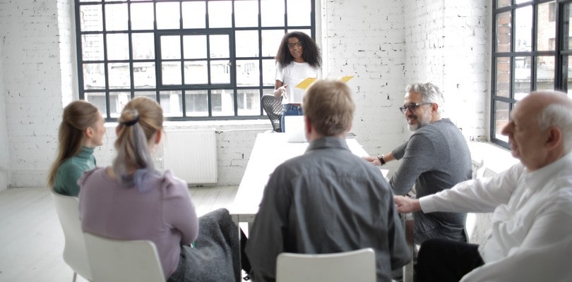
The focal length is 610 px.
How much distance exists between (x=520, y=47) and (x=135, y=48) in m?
4.21

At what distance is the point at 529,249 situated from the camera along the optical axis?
6.46 feet

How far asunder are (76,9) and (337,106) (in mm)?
5585

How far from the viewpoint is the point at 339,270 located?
1.87m

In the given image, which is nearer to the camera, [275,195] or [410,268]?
[275,195]

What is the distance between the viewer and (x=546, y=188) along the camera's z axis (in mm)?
2098

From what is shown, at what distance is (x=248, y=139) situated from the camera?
6.71 metres

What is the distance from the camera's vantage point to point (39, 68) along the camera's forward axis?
21.7ft

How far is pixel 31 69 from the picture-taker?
21.7 ft

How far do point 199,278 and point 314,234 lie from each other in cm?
63

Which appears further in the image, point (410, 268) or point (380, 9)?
point (380, 9)

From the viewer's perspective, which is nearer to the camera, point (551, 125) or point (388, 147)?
point (551, 125)

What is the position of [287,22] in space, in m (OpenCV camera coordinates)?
(0.01, -1.34, 6.81)

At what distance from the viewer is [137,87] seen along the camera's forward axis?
6922 mm

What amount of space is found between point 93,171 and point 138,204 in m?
0.27

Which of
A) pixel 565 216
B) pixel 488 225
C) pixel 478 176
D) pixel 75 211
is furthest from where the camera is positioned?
pixel 488 225

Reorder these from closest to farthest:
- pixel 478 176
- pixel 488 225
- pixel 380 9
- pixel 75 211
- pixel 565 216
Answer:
pixel 565 216
pixel 75 211
pixel 478 176
pixel 488 225
pixel 380 9

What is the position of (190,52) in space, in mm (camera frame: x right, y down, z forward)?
(-1078, -999, 6820)

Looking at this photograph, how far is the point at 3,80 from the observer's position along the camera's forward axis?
6652mm

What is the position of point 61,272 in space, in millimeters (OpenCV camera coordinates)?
(-1499, 881, 4047)

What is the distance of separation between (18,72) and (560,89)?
17.9 ft

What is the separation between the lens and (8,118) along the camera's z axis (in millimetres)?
6699

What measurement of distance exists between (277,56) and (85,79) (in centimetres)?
263
